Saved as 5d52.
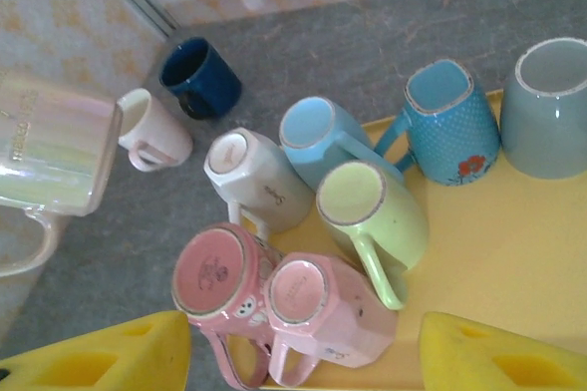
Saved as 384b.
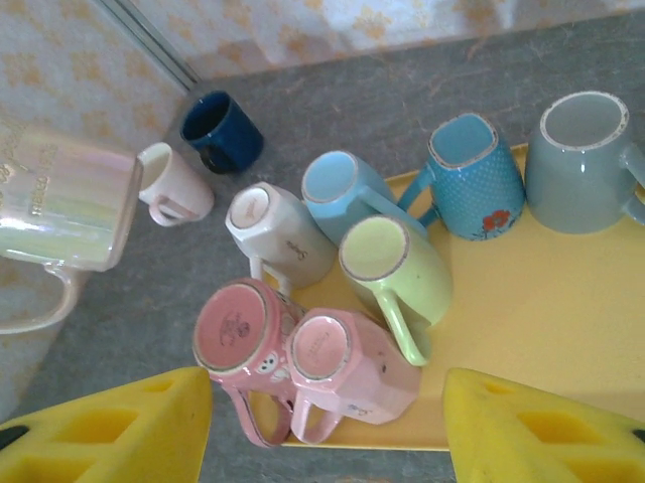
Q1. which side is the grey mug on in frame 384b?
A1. Right.

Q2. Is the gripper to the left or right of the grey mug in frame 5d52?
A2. Left.

